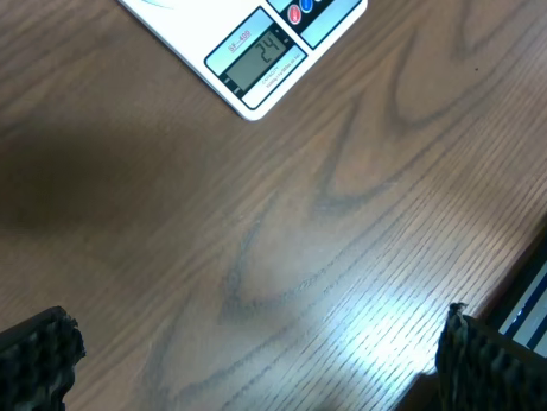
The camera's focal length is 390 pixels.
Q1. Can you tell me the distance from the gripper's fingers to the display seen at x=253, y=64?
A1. around 25.2 centimetres

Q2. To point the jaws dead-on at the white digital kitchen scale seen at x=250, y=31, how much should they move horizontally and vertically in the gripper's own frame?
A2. left 0.9 centimetres / up 5.6 centimetres

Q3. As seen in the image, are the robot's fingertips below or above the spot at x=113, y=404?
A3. above

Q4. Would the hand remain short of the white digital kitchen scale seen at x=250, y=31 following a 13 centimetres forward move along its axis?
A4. yes

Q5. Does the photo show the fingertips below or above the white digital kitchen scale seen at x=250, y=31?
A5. below

